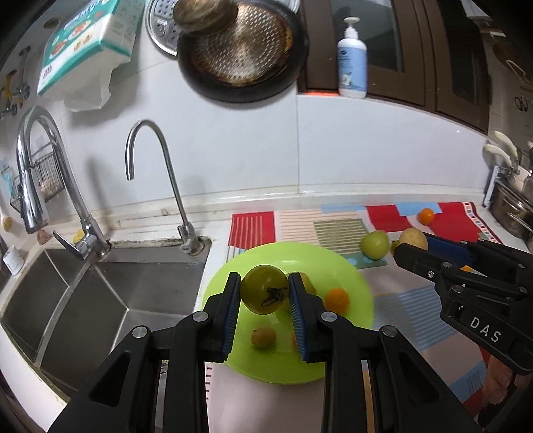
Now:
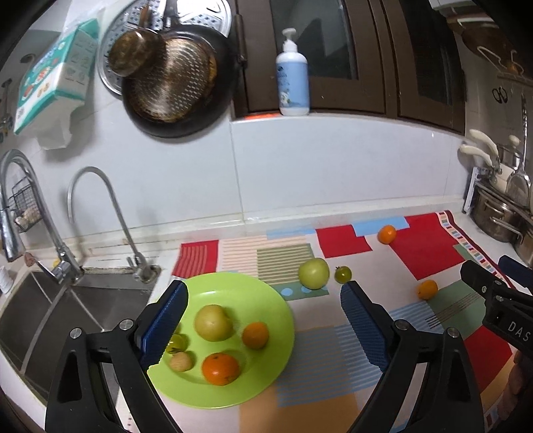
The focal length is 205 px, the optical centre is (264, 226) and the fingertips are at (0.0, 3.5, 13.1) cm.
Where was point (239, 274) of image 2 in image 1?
[305, 244]
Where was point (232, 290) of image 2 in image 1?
[305, 259]
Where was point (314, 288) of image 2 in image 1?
[376, 259]
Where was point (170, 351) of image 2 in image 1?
[249, 328]
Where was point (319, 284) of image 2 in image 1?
[382, 254]
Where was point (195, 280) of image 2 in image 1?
[260, 250]
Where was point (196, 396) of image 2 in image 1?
[274, 370]
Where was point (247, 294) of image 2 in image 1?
[320, 264]
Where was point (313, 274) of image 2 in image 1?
[377, 245]
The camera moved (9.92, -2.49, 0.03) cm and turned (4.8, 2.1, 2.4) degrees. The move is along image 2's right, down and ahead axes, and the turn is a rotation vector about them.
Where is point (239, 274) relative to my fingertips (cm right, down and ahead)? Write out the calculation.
Same point in image 1: (305, 244)
Lens distortion: small
With the camera's turn undone = (305, 244) rotated by (-4.8, -2.1, -2.4) degrees = (299, 260)
Disparity in x = 299 - 239 = 60 px
Pixels from centre = 299 - 264 = 35 px
Depth = (focal length * move right - pixels from centre * move ahead) / disparity = (205 * 9.92 - 35 * 0.03) / 60 = (2033.6 - 1.05) / 60 = 2032.55 / 60 = 33.9 cm
Right of the camera ≈ -4.2 cm
Down from the camera ≈ 8.1 cm
Offset = (right, down, depth) - fingertips = (-4.2, 8.1, 33.9) - (0.0, 3.5, 13.1) = (-4.2, 4.6, 20.8) cm
If I closed now, would that point be between the fingertips? no
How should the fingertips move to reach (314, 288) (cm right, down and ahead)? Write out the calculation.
Same point in image 1: (376, 259)
Lens distortion: too large to triangulate
Depth by eye ≈ 30.1 cm
Right of the camera ≈ 7.8 cm
Down from the camera ≈ 9.7 cm
Offset = (right, down, depth) - fingertips = (7.8, 9.7, 30.1) - (0.0, 3.5, 13.1) = (7.8, 6.2, 17.0) cm
If I closed now, would that point be between the fingertips? no
